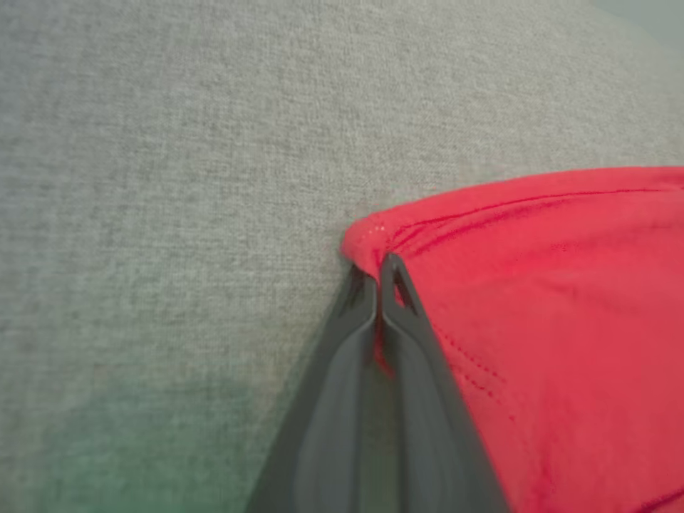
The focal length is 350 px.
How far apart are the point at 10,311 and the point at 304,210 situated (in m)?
0.07

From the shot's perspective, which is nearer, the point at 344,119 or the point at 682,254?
the point at 344,119

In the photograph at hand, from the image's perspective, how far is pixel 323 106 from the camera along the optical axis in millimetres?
112

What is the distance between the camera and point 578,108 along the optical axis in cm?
15.2

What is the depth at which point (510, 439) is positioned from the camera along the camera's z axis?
0.09 m

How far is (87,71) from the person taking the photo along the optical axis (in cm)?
9.5

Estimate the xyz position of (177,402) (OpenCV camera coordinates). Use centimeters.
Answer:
(-3.5, 3.1, 7.6)

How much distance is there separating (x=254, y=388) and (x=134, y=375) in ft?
0.08

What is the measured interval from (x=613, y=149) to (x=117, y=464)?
207 mm

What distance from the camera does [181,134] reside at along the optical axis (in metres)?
0.10

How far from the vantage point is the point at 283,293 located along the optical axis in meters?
0.09

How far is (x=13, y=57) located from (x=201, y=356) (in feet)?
0.31

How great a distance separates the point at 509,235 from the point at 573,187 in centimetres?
4.3

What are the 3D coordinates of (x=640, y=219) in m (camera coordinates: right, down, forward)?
(0.126, -0.015, 0.135)

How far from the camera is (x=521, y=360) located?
10.1cm

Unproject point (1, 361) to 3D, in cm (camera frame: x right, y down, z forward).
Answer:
(-6.7, 2.1, 7.1)

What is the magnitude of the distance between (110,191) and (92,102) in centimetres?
2.7

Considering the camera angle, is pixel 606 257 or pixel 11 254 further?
pixel 606 257

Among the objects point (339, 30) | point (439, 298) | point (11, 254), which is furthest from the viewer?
point (339, 30)

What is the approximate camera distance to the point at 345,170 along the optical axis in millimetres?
105

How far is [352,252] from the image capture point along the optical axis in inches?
3.73

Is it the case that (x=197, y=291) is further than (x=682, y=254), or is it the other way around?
(x=682, y=254)

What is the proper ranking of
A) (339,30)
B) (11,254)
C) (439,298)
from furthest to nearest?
(339,30) > (439,298) > (11,254)
